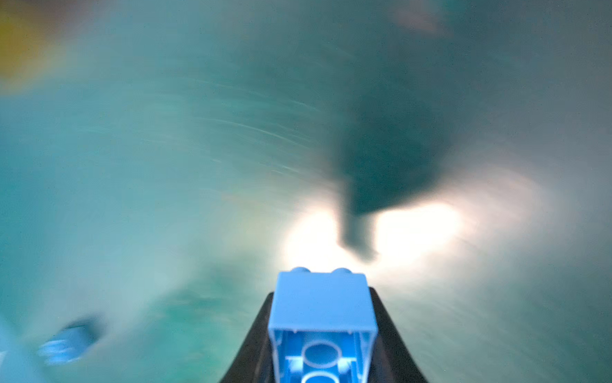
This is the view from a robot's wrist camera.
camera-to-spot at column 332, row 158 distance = 11.9 cm
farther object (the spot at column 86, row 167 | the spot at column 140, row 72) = the spot at column 86, row 167
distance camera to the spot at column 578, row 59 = 7.4 cm
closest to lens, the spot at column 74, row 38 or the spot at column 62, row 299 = the spot at column 74, row 38
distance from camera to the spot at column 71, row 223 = 24.1 cm
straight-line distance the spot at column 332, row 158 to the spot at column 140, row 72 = 12.8 cm
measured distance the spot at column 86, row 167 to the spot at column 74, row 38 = 9.4 cm
